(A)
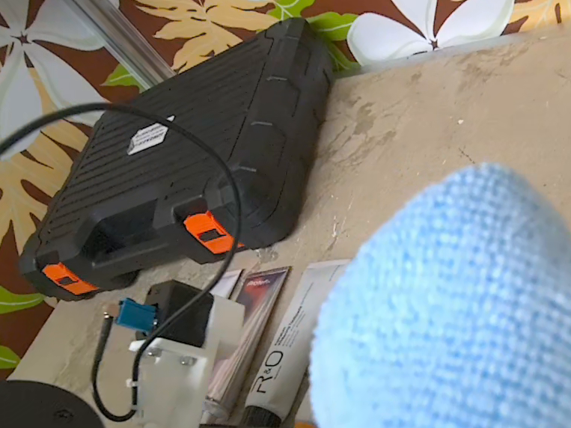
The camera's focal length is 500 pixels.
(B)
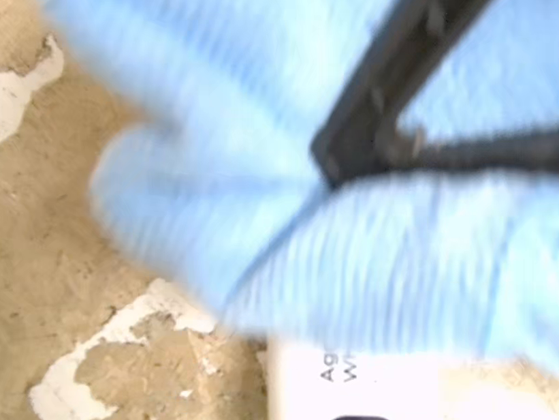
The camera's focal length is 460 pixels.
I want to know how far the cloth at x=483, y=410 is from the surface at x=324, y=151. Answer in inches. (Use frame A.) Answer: 21.2 inches
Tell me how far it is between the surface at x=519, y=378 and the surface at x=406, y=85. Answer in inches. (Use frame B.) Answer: 2.9 inches
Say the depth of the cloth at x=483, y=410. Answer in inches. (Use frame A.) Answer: 2.0 inches
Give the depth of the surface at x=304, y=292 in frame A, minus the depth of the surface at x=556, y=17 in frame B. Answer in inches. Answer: 15.0 inches
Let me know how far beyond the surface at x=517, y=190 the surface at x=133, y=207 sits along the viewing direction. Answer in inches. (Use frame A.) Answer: 20.9 inches
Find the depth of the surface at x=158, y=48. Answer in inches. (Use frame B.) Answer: 2.8 inches
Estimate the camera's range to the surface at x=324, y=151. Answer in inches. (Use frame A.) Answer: 22.9 inches
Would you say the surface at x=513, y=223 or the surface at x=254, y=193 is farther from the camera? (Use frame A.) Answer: The surface at x=254, y=193
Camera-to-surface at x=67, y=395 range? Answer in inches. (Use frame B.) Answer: 4.3 inches
